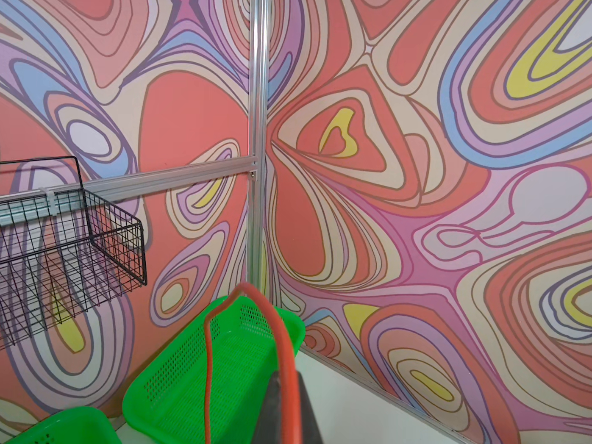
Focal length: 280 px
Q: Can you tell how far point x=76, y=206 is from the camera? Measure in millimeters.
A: 402 mm
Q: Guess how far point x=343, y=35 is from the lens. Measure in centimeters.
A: 57 cm
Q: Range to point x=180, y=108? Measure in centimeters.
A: 56 cm
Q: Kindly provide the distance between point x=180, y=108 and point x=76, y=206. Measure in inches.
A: 10 in
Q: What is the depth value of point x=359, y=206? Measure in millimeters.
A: 640 mm
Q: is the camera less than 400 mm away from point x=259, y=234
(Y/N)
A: N
